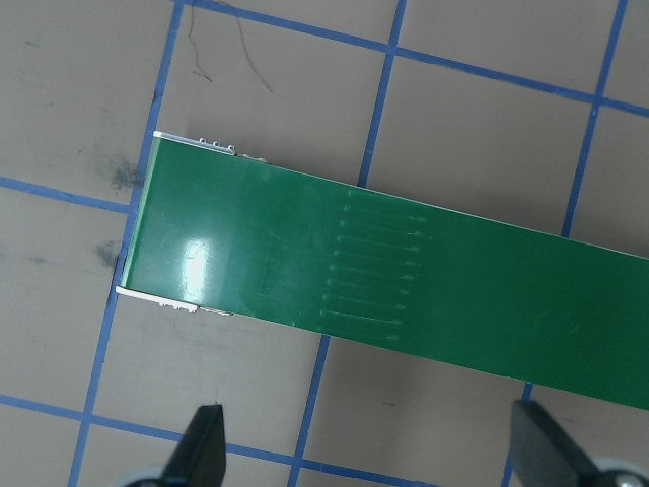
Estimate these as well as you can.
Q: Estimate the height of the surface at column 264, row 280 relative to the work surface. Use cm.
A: 7.3 cm.
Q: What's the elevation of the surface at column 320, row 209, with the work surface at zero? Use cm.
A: 7.4 cm.
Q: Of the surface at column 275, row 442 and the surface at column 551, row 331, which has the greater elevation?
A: The surface at column 551, row 331.
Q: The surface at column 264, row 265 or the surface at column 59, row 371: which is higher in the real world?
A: The surface at column 264, row 265.
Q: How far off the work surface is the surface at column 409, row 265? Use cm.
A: 7.5 cm.
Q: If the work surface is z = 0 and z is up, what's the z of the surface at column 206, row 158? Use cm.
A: 7.3 cm.
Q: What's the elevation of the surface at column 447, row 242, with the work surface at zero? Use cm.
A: 7.5 cm.
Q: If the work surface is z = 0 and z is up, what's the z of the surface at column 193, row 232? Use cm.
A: 7.2 cm.
